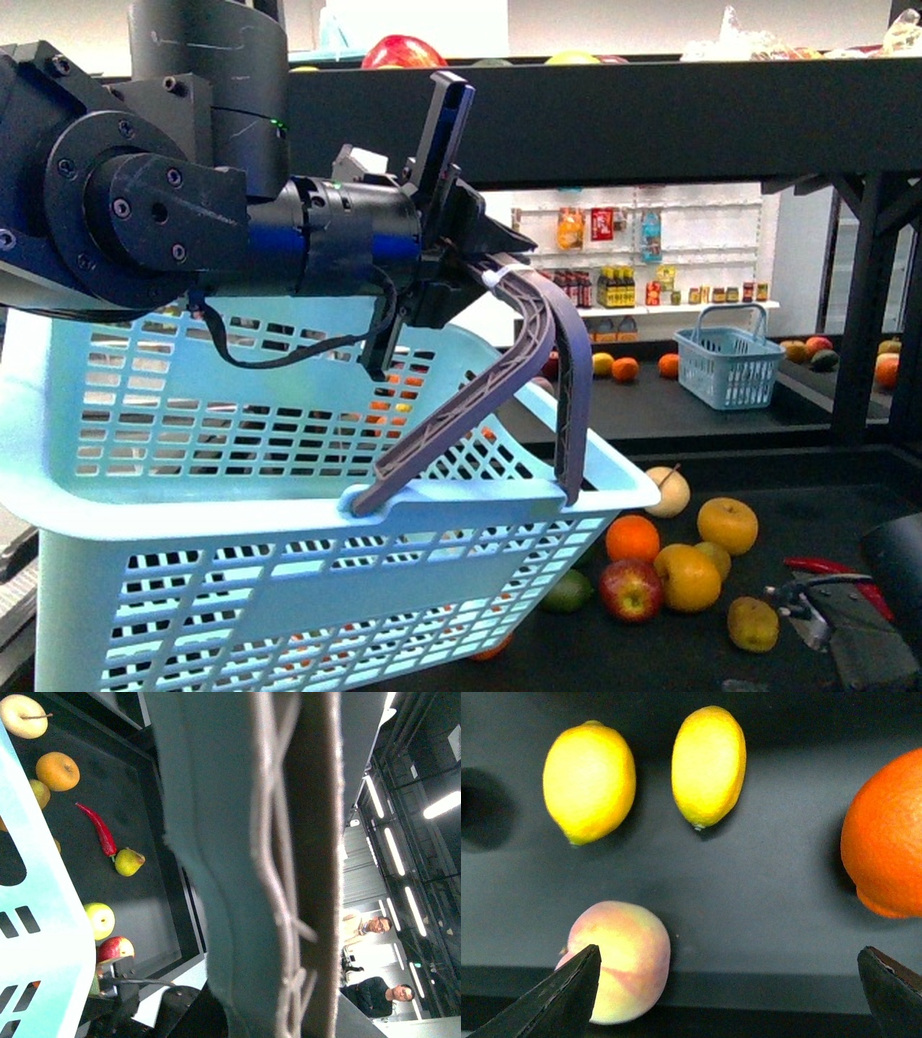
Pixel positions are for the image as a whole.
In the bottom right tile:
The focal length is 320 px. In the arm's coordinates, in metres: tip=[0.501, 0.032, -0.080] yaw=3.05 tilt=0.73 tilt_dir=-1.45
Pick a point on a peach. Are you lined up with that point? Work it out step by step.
Peach: at (618, 963)
Where the gripper would land, going straight down: (746, 951)
Offset right in the picture ≈ -0.074 m
Offset up in the picture ≈ -0.008 m
Picture right, in the arm's axes = (cos(yaw), sin(yaw)) = (cos(3.05), sin(3.05)) = (-0.996, 0.091)
Picture up, in the arm's axes = (-sin(yaw), cos(yaw)) = (-0.091, -0.996)
Move = offset right × picture right + offset up × picture up = -0.074 × (-0.996, 0.091) + (-0.008) × (-0.091, -0.996) = (0.074, 0.001) m
Goal = tip + move = (0.501, 0.032) + (0.074, 0.001) = (0.575, 0.033) m
Distance to move = √(0.074² + 0.001²) = 0.074 m
Lined up (within 0.02 m)? 0.074 ≥ 0.02, so no
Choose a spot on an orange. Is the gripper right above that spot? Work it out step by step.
Orange: at (903, 843)
Where the gripper would land, going straight down: (746, 951)
Offset right in the picture ≈ 0.079 m
Offset up in the picture ≈ 0.053 m
Picture right, in the arm's axes = (cos(yaw), sin(yaw)) = (cos(3.05), sin(3.05)) = (-0.996, 0.091)
Picture up, in the arm's axes = (-sin(yaw), cos(yaw)) = (-0.091, -0.996)
Move = offset right × picture right + offset up × picture up = 0.079 × (-0.996, 0.091) + 0.053 × (-0.091, -0.996) = (-0.084, -0.046) m
Goal = tip + move = (0.501, 0.032) + (-0.084, -0.046) = (0.417, -0.014) m
Distance to move = √((-0.084)² + (-0.046)²) = 0.096 m
Lined up (within 0.02 m)? 0.096 ≥ 0.02, so no
